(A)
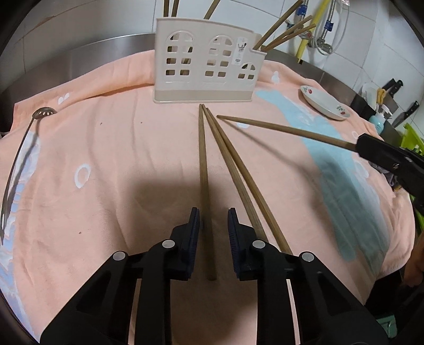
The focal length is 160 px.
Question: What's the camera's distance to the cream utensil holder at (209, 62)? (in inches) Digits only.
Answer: 8.3

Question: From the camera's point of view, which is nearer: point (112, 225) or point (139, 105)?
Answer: point (112, 225)

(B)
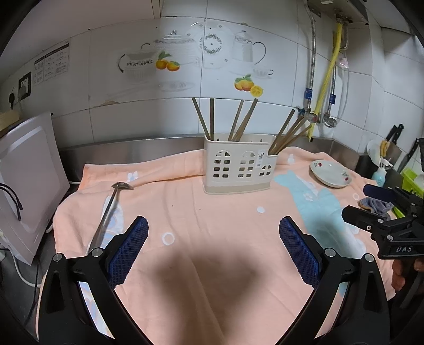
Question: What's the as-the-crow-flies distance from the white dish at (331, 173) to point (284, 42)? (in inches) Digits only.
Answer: 20.5

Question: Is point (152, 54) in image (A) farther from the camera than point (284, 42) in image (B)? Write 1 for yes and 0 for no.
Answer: 0

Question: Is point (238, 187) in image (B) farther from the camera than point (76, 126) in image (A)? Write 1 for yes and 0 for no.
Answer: 1

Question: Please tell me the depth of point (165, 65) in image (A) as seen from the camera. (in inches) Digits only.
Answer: 7.7

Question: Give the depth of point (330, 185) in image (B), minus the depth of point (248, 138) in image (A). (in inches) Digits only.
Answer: 9.5

